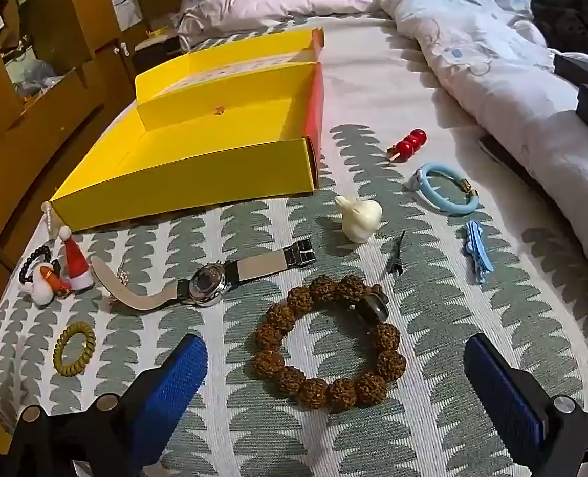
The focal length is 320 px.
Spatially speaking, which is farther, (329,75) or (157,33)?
(157,33)

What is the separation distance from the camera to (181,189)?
0.939ft

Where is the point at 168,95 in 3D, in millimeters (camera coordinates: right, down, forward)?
(-215, -237, 464)

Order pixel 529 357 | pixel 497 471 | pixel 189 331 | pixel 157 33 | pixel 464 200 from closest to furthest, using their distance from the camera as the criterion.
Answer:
1. pixel 497 471
2. pixel 529 357
3. pixel 189 331
4. pixel 464 200
5. pixel 157 33

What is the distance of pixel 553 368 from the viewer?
142 millimetres

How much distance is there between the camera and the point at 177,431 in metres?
0.18

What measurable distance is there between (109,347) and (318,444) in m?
0.20

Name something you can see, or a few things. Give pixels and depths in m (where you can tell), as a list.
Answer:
- rumpled duvet (518,89): 0.250 m
- wristwatch (217,280): 0.245 m
- brown seed bracelet (330,344)

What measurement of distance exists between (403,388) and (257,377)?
0.10 metres

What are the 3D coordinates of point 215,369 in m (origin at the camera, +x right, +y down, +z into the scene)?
(-0.058, 0.092, 0.208)

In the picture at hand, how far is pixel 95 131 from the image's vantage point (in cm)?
114.7

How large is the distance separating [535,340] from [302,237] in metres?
0.19

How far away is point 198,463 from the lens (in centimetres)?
16.6

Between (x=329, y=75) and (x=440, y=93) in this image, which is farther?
(x=329, y=75)

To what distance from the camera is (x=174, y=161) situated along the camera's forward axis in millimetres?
265

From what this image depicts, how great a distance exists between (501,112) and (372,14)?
0.80 m

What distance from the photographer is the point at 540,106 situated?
219 millimetres

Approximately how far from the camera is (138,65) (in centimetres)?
147.6
